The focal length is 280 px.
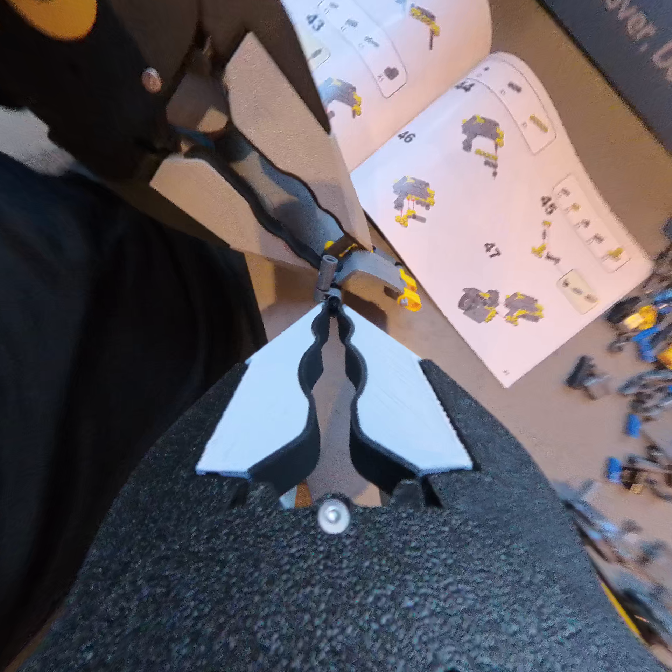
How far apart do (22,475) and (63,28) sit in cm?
18.4

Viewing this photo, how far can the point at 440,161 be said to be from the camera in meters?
0.175

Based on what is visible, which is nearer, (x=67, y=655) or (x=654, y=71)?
(x=67, y=655)

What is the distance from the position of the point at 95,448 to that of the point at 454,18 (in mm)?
329

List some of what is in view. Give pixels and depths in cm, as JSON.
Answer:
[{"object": "assembly", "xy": [371, 271], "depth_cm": 15.2}, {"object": "open instruction booklet", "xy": [491, 236], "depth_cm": 18.7}, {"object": "grey tube connector", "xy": [326, 272], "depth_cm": 13.9}]

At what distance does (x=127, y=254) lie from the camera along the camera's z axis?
0.204 meters

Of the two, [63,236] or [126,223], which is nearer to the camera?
[63,236]

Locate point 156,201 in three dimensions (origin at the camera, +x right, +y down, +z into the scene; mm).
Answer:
(-79, -60, 125)

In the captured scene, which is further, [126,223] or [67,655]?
[126,223]

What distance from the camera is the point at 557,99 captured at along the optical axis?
0.184 m

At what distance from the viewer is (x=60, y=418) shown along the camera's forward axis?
0.496ft

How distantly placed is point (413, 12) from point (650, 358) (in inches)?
10.29

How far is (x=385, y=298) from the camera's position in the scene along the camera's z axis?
0.196 m

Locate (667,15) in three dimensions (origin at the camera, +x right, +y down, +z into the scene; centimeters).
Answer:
(16.9, -16.3, 14.3)

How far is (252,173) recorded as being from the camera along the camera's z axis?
19.2 cm

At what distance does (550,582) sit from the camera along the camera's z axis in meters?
0.044

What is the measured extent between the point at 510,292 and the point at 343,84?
167 mm

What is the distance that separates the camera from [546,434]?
19.8 centimetres
